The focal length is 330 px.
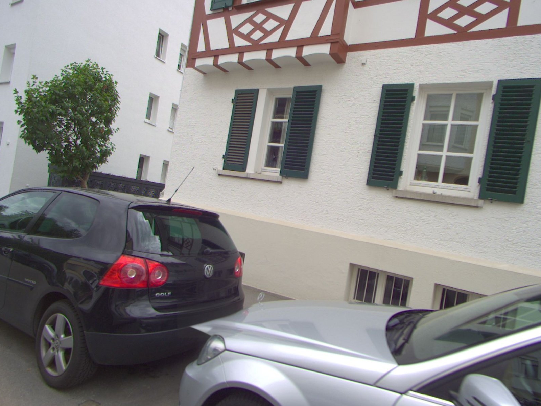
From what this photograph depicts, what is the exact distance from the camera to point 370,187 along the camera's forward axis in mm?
5218

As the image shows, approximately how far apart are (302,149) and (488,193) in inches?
116

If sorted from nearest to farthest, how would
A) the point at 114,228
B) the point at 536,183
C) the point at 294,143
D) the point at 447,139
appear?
1. the point at 114,228
2. the point at 536,183
3. the point at 447,139
4. the point at 294,143

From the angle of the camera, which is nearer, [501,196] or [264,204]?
[501,196]

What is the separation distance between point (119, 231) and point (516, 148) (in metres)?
4.63

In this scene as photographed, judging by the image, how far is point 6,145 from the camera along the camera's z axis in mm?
12197

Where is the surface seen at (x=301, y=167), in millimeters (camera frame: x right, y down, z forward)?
(554, -595, 5812)

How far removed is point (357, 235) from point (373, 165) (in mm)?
1080

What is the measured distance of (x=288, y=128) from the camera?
20.2 feet

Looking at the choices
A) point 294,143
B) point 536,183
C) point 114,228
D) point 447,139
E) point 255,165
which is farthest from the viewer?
point 255,165

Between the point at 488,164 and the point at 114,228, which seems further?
the point at 488,164

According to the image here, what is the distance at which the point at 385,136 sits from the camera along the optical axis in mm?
5095

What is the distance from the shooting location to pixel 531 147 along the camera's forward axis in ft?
13.2

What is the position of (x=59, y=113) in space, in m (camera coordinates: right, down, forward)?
(-5.79, -2.36, 9.64)

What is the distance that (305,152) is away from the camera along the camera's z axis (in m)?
5.84

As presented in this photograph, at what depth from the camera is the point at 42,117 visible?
9.16 m

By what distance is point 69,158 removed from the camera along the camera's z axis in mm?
10722

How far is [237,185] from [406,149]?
10.7 feet

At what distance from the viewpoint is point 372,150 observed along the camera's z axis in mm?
5229

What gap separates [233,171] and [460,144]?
417 cm

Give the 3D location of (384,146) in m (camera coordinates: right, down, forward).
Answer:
(1.76, -0.84, 5.07)

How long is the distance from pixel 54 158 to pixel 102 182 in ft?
7.15

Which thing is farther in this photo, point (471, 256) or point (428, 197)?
point (428, 197)
